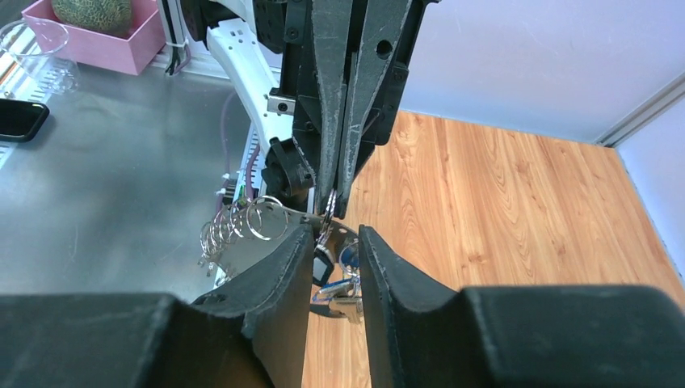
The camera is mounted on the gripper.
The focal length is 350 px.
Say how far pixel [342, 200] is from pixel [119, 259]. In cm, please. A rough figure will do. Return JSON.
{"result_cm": 45}
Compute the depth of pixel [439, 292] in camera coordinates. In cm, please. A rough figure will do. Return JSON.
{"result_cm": 8}
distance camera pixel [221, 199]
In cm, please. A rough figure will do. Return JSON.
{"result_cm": 55}
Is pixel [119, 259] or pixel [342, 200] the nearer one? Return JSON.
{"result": "pixel [342, 200]"}
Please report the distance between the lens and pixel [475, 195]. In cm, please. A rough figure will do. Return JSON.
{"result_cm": 66}
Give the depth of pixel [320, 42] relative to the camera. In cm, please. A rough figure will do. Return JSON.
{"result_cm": 16}
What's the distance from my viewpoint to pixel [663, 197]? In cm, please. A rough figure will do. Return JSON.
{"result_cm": 72}
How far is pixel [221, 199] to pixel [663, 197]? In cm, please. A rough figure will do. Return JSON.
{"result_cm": 88}
